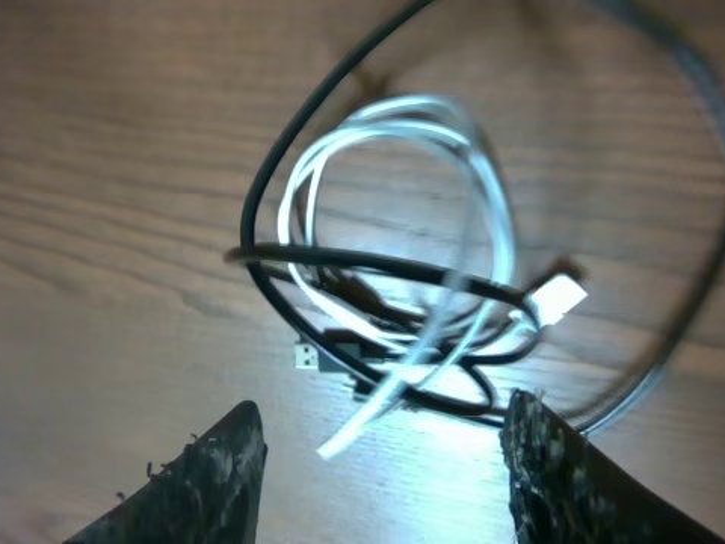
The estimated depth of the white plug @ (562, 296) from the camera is 0.191m.
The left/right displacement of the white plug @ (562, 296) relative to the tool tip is 0.074m right.
